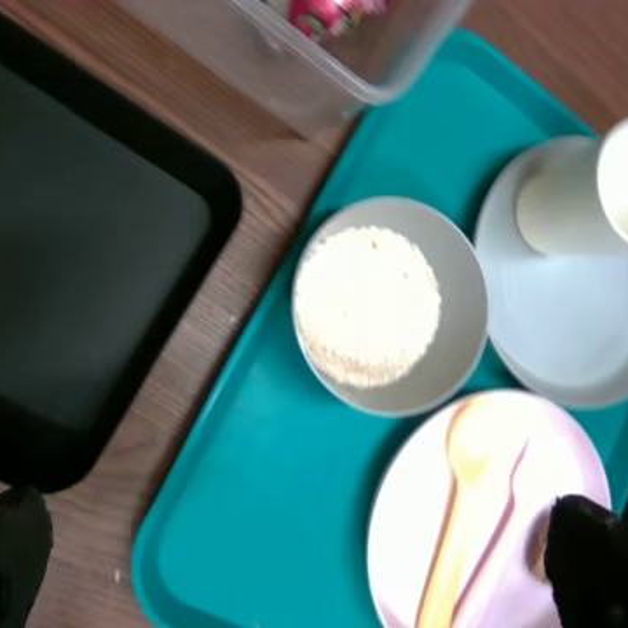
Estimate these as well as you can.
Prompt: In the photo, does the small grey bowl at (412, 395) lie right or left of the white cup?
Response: Left.

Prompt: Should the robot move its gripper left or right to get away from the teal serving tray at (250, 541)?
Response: Right.

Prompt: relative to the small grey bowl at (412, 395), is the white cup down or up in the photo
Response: Up.

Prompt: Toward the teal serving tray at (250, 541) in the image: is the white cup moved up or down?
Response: Down.

